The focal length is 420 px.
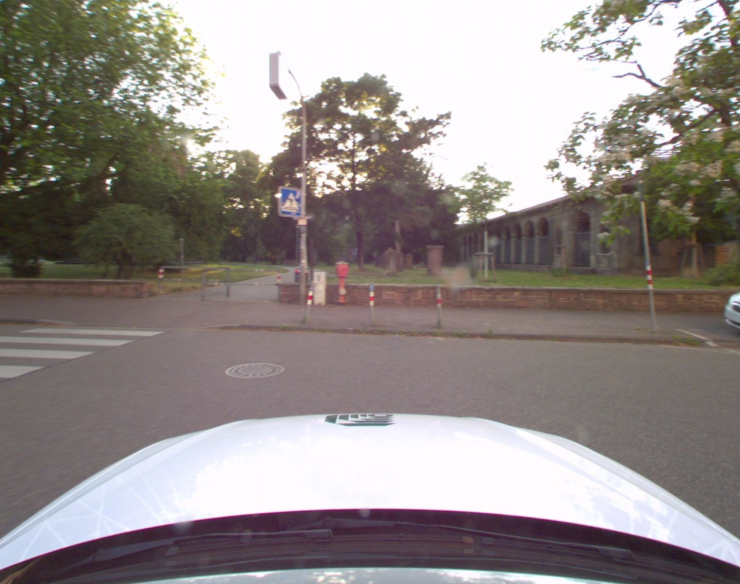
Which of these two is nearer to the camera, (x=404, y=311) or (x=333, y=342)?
(x=333, y=342)

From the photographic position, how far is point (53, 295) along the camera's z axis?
43.1ft

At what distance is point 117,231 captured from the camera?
13679 mm

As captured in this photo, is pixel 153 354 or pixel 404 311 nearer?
pixel 153 354

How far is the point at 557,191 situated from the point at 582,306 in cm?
326

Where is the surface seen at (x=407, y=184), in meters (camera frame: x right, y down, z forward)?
(2.77, -8.02, 30.87)

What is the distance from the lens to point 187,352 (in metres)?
6.89

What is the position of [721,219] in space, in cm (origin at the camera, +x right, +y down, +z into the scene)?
(1710, -354, 2082)

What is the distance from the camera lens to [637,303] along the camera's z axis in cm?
1186

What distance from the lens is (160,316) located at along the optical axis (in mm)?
10765

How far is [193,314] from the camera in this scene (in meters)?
11.0

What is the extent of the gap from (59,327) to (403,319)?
805cm

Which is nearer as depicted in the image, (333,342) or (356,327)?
(333,342)

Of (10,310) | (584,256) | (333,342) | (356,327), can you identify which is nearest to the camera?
(333,342)

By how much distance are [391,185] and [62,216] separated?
1778 cm

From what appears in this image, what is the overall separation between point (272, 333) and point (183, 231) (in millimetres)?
17168

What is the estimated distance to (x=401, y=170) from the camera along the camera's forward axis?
27798 millimetres

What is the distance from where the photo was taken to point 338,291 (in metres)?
12.3

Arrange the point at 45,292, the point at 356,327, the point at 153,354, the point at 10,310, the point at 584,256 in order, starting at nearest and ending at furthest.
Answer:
the point at 153,354 → the point at 356,327 → the point at 10,310 → the point at 45,292 → the point at 584,256

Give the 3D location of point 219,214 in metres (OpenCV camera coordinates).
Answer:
(-9.24, -4.69, 24.85)

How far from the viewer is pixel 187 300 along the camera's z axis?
13.1m

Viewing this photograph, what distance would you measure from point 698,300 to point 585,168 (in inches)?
191

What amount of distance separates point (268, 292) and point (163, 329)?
688cm
